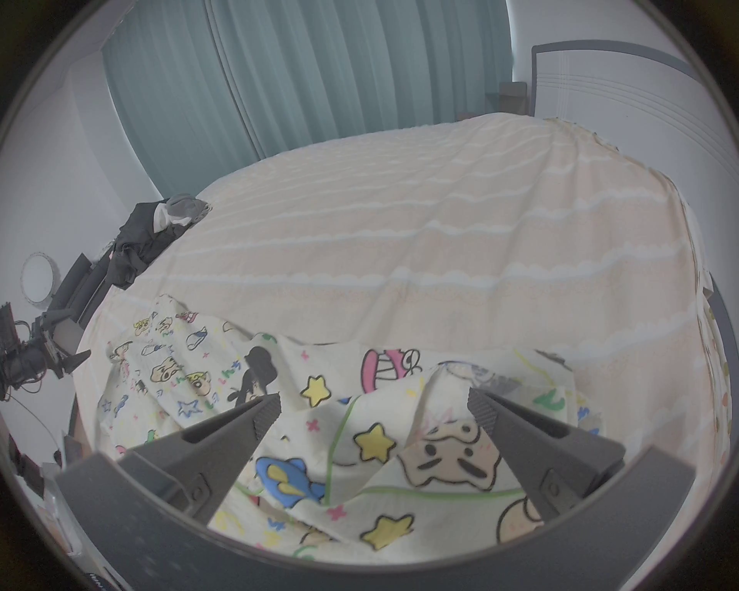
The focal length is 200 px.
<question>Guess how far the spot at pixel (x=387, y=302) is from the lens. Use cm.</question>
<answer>16.4 centimeters or so.</answer>
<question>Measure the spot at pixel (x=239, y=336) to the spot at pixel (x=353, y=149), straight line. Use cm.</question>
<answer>That's roughly 71.8 centimeters.</answer>
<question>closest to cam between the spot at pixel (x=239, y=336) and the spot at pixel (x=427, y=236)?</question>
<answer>The spot at pixel (x=239, y=336) is the nearer one.</answer>
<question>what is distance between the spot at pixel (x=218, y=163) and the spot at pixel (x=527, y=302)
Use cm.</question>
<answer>That's roughly 211.7 centimeters.</answer>
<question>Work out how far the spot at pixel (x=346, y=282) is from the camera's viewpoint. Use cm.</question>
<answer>About 19.9 centimeters.</answer>
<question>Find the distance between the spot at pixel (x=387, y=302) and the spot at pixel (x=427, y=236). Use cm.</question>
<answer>Estimated: 9.9 centimeters.</answer>
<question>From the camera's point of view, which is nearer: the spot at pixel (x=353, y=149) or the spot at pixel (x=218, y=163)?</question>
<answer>It's the spot at pixel (x=353, y=149).</answer>
